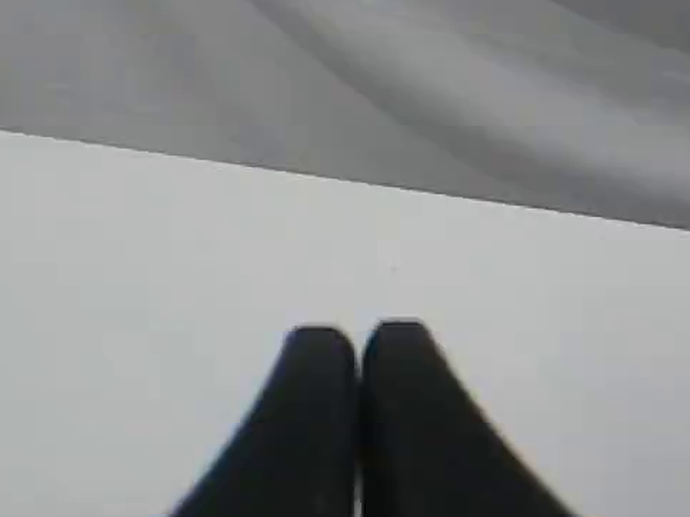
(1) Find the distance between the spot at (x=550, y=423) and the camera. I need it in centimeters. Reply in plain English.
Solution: From the lens, the spot at (x=550, y=423) is about 51.3 cm away.
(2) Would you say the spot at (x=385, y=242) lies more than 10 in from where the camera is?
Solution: yes
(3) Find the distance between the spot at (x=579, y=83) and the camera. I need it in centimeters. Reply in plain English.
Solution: The estimated depth of the spot at (x=579, y=83) from the camera is 119.2 cm.
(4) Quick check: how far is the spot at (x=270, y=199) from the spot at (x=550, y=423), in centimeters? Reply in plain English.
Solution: distance from the spot at (x=270, y=199) to the spot at (x=550, y=423) is roughly 20.1 cm
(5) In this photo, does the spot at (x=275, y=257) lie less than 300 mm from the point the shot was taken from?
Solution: no
